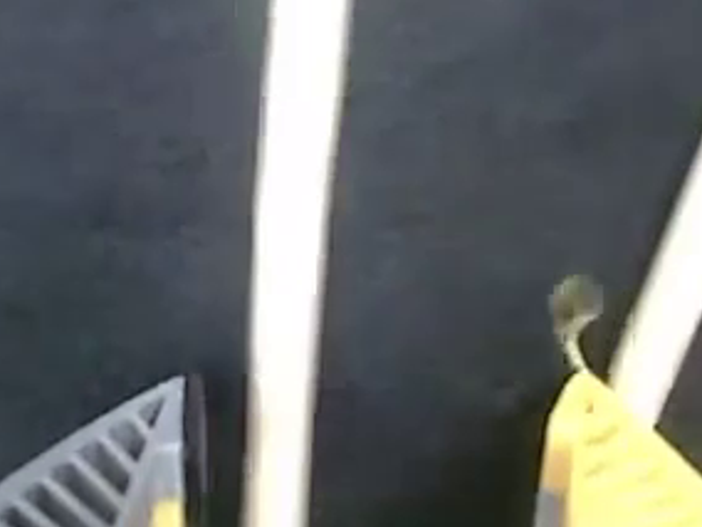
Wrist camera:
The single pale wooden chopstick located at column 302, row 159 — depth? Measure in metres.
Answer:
0.118 m
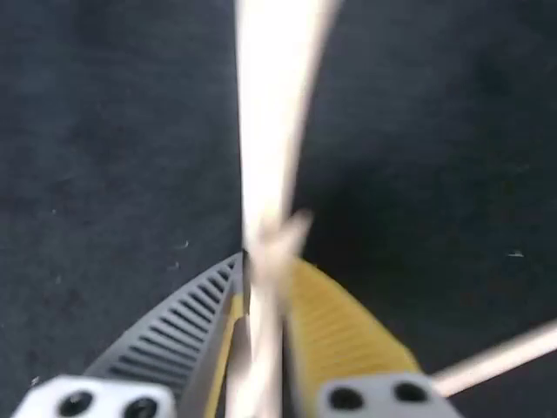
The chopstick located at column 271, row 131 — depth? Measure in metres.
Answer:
0.101 m
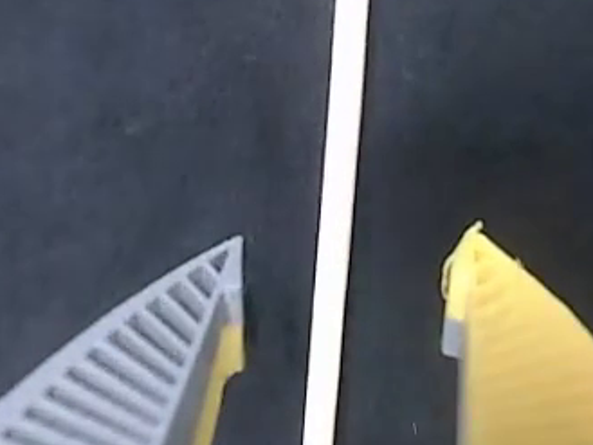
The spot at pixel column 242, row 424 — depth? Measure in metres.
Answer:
0.166 m
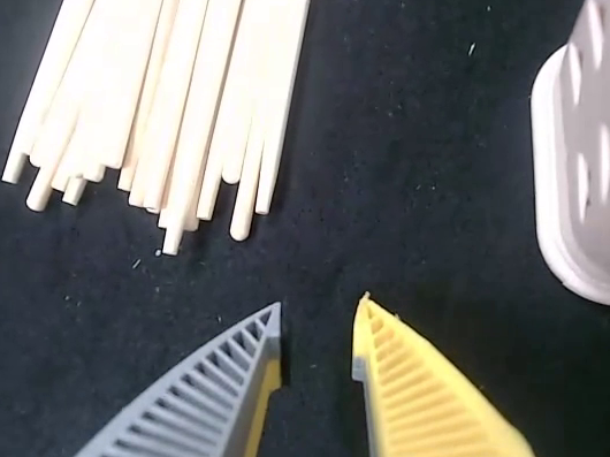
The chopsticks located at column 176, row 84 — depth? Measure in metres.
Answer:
0.170 m
